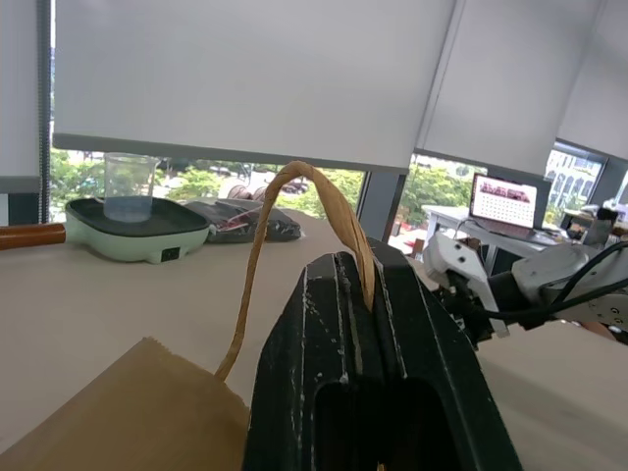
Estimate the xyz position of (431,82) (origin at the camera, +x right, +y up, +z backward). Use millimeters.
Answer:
(438, 569, -1422)

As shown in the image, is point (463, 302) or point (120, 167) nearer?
point (463, 302)

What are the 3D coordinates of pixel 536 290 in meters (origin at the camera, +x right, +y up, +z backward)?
(0.189, -0.046, -0.324)

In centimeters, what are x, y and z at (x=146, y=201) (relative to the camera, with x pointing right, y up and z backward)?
(-25.5, 5.3, -59.1)

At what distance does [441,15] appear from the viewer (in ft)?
4.353

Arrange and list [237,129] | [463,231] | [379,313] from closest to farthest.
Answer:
[379,313]
[237,129]
[463,231]

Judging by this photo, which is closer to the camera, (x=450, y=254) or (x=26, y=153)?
(x=450, y=254)

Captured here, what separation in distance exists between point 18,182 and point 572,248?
77.7 centimetres

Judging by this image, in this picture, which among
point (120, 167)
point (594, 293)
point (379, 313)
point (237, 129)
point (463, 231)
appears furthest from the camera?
point (463, 231)

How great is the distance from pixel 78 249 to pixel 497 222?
1408 millimetres

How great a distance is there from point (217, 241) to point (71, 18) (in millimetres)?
460

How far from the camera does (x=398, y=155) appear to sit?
1.434 meters

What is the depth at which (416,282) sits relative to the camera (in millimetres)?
72

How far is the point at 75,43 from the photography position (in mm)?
666

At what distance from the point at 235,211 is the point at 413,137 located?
100.2 centimetres

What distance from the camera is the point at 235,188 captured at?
112.4 cm

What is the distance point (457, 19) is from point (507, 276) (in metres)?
1.380

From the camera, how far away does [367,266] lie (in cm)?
7.4

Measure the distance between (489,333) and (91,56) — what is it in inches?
30.38

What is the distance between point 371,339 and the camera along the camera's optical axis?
0.062 m

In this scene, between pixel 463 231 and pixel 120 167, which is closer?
pixel 120 167

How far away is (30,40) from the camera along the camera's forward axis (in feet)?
1.993

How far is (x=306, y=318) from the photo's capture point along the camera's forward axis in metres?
0.064
